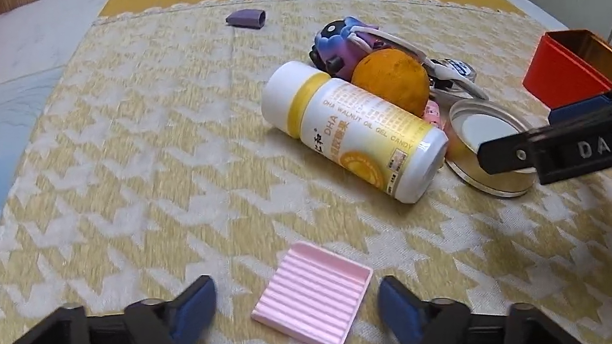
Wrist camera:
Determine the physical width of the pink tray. 4.3 cm
